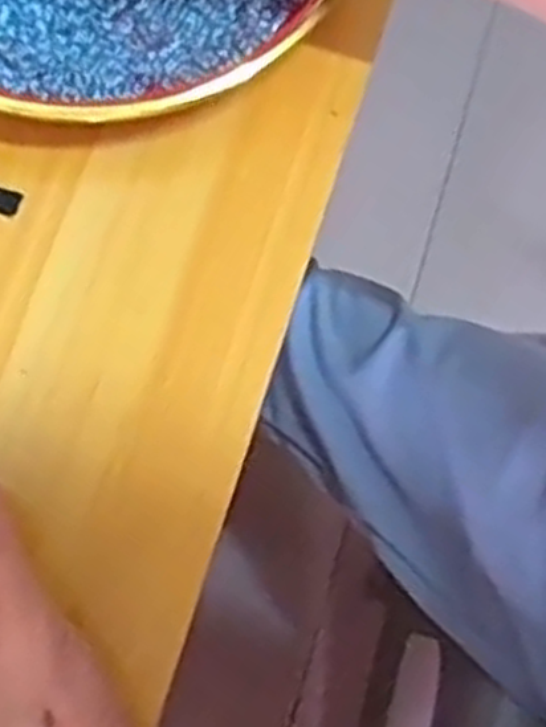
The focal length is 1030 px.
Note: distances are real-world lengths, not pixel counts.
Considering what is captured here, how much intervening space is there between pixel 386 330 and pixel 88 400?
0.909ft

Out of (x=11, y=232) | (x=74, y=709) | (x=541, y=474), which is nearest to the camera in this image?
(x=74, y=709)

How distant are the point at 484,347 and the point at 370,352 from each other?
64mm

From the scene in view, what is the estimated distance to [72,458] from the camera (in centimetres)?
36.3

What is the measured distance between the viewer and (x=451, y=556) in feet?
1.855

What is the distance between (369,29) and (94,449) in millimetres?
208

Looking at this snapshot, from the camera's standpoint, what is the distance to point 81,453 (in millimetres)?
364

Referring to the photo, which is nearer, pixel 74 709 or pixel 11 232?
pixel 74 709

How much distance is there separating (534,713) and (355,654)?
296 mm

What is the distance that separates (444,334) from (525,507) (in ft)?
0.390

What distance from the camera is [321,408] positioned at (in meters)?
0.617

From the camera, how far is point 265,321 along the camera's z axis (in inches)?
15.27

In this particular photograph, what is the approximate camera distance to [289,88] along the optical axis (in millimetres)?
413

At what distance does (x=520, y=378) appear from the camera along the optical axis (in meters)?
0.568

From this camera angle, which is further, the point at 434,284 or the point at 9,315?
the point at 434,284

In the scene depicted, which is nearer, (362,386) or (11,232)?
(11,232)

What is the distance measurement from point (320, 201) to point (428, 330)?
8.43 inches

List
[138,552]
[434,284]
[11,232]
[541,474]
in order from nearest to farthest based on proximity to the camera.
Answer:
[138,552], [11,232], [541,474], [434,284]

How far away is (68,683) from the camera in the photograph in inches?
11.61

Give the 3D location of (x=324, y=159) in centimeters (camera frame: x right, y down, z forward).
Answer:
(2.0, -8.2, 41.2)

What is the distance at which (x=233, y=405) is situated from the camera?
0.376 metres

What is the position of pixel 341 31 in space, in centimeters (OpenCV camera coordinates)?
(2.9, -13.9, 42.7)

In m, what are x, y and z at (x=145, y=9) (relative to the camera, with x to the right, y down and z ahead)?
(-0.051, -0.141, 0.401)
